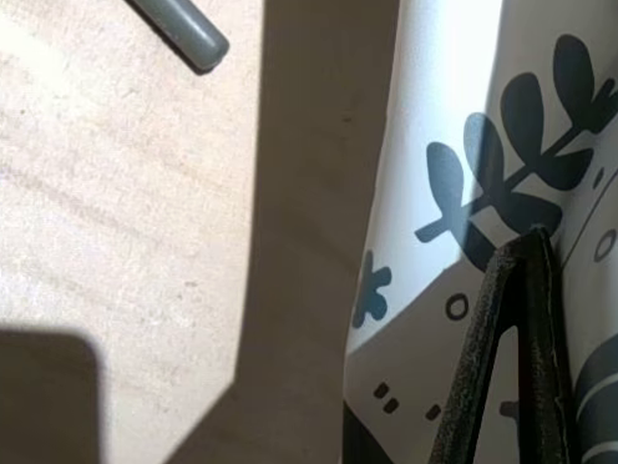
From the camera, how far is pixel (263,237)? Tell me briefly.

Pixel (263,237) sits about 0.208 m away.

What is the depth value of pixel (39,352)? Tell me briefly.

Maybe 0.184 m.

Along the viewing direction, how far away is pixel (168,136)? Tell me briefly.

About 0.202 m from the camera.

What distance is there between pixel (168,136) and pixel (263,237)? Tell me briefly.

Approximately 0.032 m.

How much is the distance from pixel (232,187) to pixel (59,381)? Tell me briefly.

0.059 m

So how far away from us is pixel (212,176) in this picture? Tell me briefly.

Roughly 0.205 m.

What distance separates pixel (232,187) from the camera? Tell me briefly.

Depth: 0.207 m.

